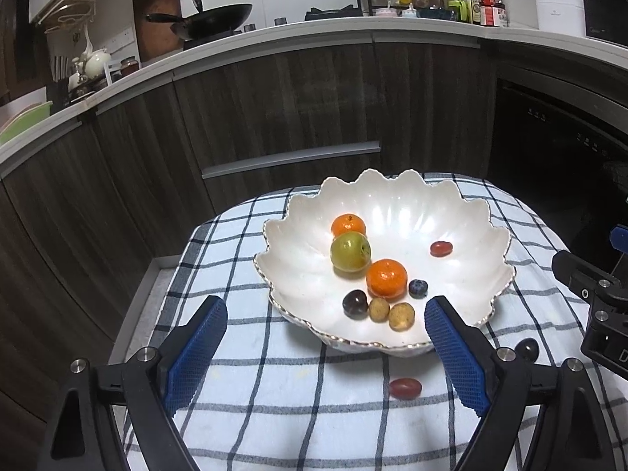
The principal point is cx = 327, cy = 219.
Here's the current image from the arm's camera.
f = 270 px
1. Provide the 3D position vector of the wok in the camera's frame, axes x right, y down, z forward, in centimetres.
(-35.9, -71.3, 69.5)
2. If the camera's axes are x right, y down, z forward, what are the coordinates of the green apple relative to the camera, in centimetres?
(2.7, 3.2, 30.1)
